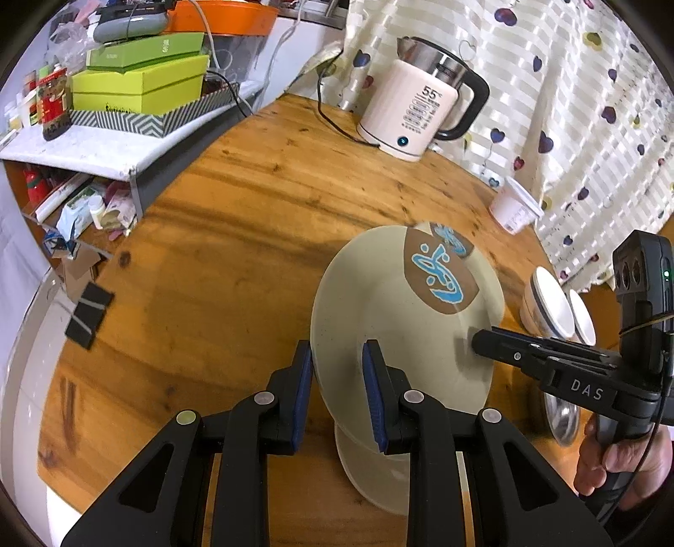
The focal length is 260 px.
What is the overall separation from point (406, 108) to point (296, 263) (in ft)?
1.15

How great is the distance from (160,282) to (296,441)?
0.539ft

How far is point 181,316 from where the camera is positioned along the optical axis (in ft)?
0.53

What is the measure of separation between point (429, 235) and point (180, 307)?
18.7 centimetres

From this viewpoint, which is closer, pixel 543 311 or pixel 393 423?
pixel 393 423

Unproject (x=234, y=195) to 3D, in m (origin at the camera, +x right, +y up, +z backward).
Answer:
(-0.103, 0.089, -0.241)

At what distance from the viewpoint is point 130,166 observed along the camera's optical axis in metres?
0.22

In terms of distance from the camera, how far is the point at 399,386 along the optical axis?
8.7cm

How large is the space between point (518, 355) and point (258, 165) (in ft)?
1.05

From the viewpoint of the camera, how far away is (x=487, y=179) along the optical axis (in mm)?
644

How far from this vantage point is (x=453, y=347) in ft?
0.54

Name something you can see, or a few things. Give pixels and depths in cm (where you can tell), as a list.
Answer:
- blue fish (447, 283): 18.1 cm
- cluttered shelf (139, 88)
- binder clip (89, 311)
- white kettle (417, 113): 36.2 cm
- white cup (514, 205): 41.0 cm

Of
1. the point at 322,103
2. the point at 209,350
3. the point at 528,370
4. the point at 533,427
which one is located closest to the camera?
the point at 528,370

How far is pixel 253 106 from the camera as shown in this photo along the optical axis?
21.03 inches

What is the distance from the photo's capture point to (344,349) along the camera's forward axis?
127 mm

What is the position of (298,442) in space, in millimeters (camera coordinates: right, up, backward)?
(-12, -51, -71)

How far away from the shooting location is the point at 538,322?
255 millimetres

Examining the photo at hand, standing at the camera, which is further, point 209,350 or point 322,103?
point 322,103
